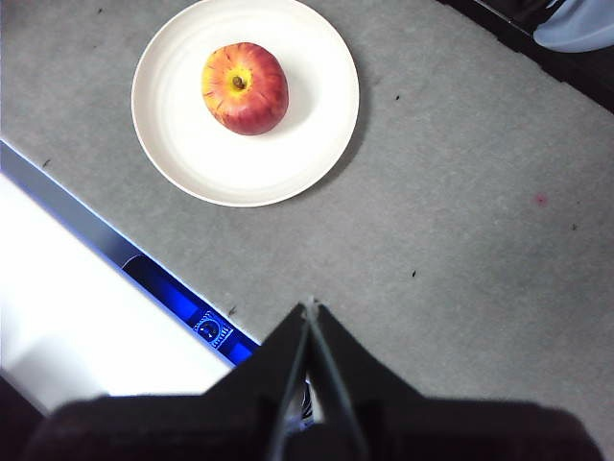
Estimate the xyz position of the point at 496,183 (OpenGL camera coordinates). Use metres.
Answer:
(0.164, 0.041, -0.392)

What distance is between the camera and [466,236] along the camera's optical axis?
385mm

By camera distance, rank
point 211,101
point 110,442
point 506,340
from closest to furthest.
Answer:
point 110,442, point 211,101, point 506,340

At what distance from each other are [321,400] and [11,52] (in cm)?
47.5

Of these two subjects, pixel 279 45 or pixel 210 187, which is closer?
pixel 210 187

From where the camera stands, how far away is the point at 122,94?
15.97 inches

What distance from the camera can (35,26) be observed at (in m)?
0.42

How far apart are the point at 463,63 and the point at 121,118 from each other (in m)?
0.32

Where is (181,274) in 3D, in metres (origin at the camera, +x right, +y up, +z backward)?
(-0.116, -0.039, -0.377)

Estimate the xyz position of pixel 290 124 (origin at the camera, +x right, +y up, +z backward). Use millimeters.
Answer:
(-22, 96, -396)

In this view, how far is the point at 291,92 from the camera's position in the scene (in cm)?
40.2

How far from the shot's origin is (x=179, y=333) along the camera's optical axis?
367 millimetres

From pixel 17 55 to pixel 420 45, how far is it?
15.14 inches

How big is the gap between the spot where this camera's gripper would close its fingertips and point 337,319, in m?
0.25

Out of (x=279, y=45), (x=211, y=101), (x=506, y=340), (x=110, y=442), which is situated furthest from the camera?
(x=279, y=45)

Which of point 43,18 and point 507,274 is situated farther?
point 43,18

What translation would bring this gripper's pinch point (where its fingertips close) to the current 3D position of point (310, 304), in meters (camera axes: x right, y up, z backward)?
(-0.001, 0.004, 0.008)

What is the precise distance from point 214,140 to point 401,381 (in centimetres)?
34.3

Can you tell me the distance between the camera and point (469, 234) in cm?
38.5

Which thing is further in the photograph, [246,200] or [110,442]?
[246,200]

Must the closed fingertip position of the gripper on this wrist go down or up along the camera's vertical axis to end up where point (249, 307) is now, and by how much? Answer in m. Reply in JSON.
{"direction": "down", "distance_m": 0.042}

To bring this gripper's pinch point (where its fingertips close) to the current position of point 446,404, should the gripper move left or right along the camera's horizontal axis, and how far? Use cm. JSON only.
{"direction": "right", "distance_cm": 1.8}

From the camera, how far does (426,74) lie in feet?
1.34

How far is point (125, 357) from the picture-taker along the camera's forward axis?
1.187 ft

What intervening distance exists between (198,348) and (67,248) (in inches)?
5.66

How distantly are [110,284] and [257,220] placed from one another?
13.6cm

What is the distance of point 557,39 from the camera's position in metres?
0.35
